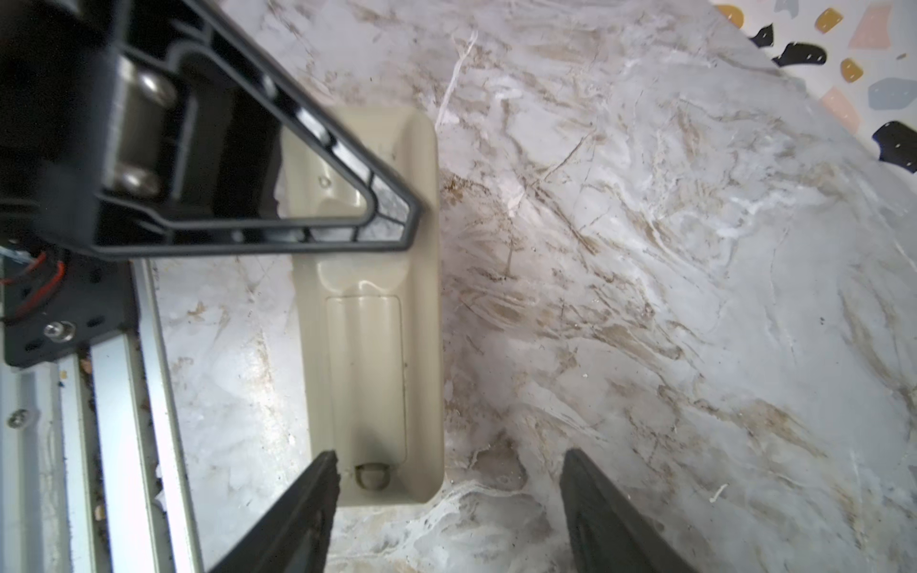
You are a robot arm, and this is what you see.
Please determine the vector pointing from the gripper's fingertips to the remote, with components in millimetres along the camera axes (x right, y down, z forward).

(-26, -31, 9)

